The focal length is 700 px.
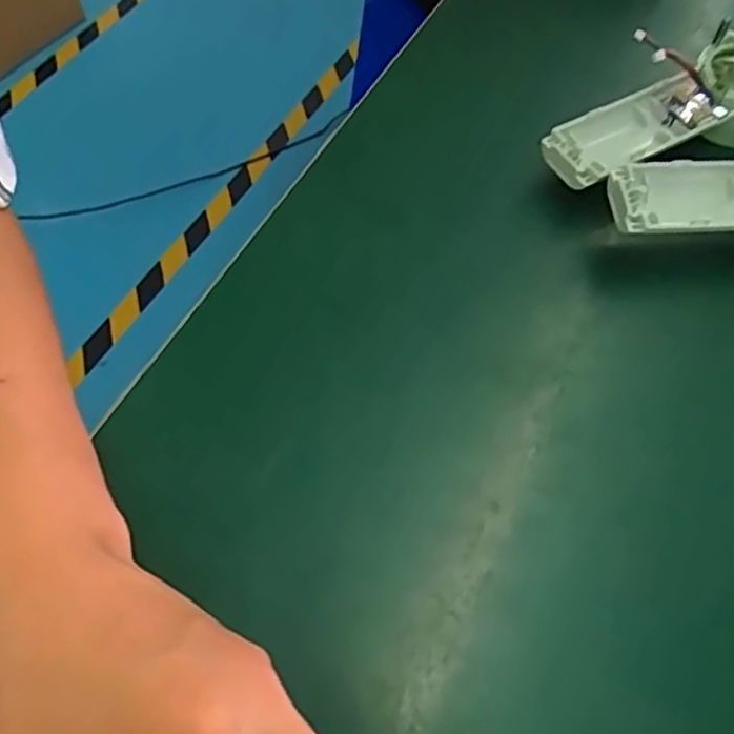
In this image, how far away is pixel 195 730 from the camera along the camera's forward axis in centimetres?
19.7

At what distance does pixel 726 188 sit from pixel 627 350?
0.333ft

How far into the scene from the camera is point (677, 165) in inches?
13.92

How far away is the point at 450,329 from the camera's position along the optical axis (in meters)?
0.354

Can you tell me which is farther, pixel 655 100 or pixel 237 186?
pixel 237 186

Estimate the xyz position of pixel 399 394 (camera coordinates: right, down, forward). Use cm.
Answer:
(1.6, 1.3, 34.3)

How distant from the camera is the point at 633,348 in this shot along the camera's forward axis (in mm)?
357

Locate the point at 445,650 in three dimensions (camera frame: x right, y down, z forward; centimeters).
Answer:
(3.1, 11.1, 28.0)

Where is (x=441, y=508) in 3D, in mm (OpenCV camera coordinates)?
(33, 62, 308)

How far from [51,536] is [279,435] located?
4.62 inches

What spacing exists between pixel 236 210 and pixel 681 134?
1136 mm

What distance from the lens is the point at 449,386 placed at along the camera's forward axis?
1.110 feet

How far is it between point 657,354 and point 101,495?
0.891 ft

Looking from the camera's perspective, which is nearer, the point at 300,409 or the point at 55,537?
the point at 55,537

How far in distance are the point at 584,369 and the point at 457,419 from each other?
0.228 ft

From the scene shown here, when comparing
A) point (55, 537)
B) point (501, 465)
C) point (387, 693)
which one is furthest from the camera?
point (501, 465)

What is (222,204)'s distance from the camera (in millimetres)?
1414

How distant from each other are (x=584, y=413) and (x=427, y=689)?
142mm

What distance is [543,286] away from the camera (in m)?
0.374

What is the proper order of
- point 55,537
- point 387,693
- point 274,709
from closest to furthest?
1. point 274,709
2. point 55,537
3. point 387,693

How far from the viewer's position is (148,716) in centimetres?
19.9

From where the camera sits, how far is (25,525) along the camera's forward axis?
0.814ft

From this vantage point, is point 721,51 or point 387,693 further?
point 721,51
